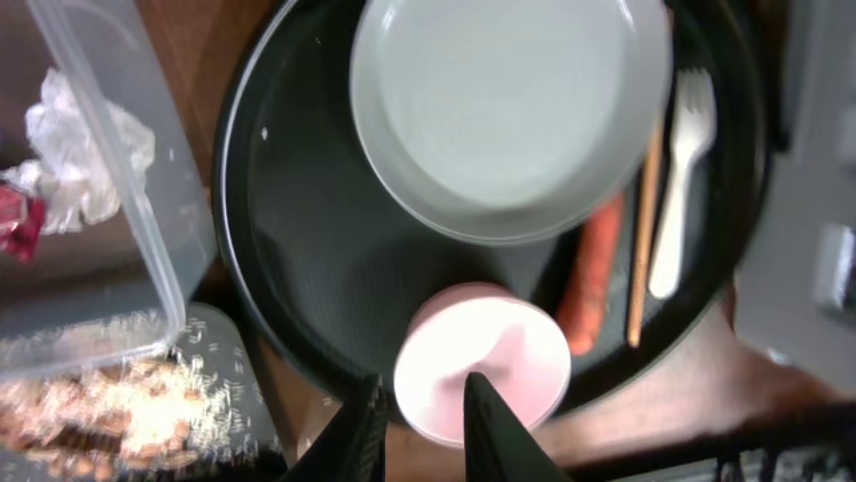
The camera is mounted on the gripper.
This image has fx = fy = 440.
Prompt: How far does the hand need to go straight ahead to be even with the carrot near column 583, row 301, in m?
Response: 0.183

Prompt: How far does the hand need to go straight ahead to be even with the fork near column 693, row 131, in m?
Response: 0.212

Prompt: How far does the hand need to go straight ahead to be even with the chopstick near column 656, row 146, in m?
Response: 0.215

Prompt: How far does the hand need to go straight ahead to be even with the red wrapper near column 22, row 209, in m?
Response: 0.160

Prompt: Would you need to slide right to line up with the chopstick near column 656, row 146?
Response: yes

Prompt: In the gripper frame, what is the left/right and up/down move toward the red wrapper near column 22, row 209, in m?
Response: 0.235 to the left, 0.021 down

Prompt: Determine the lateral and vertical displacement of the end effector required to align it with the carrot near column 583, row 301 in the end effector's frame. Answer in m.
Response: 0.109 to the right, 0.099 down

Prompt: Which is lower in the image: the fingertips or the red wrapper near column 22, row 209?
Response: the fingertips

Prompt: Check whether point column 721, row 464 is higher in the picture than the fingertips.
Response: no

